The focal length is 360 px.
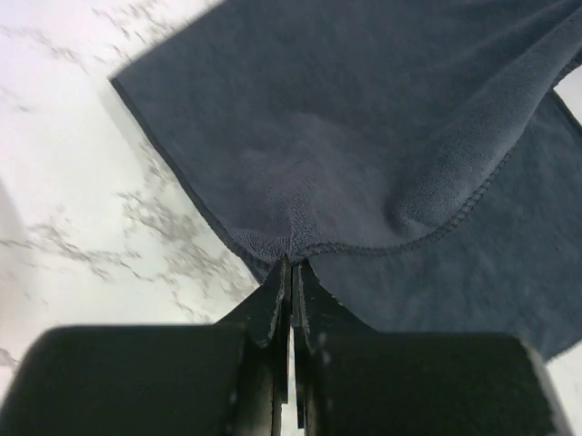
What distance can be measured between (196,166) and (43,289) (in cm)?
15.5

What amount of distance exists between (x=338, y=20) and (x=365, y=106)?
0.08m

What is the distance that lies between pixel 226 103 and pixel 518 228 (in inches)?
9.91

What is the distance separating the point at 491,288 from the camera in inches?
10.74

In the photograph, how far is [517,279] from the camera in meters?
0.27

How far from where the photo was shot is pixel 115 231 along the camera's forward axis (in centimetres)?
28.2

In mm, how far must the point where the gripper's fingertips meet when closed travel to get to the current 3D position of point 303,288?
45

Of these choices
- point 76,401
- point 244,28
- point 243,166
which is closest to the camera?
point 76,401

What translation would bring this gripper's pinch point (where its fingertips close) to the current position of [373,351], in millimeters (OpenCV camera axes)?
(9, -6, -117)

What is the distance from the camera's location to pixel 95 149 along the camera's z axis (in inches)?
11.38

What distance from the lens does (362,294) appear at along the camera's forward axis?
271 mm

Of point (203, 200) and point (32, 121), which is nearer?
point (203, 200)

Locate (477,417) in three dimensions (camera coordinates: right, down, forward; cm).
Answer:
(1.5, 1.6, 2.9)

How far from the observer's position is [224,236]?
260mm

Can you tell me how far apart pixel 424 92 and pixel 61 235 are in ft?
1.02

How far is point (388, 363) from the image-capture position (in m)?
0.03

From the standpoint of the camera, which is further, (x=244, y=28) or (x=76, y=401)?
(x=244, y=28)

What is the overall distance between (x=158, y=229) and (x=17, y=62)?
18.9 centimetres

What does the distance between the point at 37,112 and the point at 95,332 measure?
33.9 centimetres

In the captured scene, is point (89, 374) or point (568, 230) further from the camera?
point (568, 230)

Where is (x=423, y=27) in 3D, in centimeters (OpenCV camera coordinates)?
(10.4, -15.7, 28.9)

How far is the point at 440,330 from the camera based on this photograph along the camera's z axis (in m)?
0.27

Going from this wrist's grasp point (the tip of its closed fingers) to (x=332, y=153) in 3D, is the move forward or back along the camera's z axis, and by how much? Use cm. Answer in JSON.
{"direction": "forward", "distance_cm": 11.9}

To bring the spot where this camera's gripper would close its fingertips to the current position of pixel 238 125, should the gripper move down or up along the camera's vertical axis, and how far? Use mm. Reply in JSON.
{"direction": "up", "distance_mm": 92}

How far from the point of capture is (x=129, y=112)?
0.960 feet

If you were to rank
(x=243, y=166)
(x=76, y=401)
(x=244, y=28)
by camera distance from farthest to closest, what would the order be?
(x=244, y=28)
(x=243, y=166)
(x=76, y=401)

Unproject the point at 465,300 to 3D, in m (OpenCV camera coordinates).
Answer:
(0.129, 0.062, 0.272)
